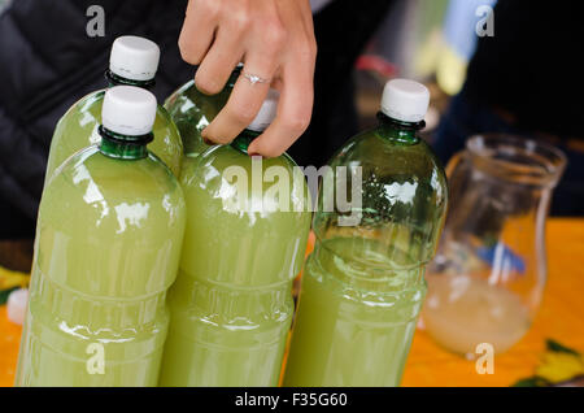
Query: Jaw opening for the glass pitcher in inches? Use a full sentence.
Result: The real-world width of the glass pitcher is close to 3.7 in.
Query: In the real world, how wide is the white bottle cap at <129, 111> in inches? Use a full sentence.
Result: The real width of the white bottle cap at <129, 111> is roughly 1.2 in.
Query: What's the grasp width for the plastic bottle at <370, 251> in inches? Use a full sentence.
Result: The width across the plastic bottle at <370, 251> works out to 3.1 in.
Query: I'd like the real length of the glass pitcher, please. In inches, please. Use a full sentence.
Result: The true length of the glass pitcher, not its pixel size, is 7.8 in.
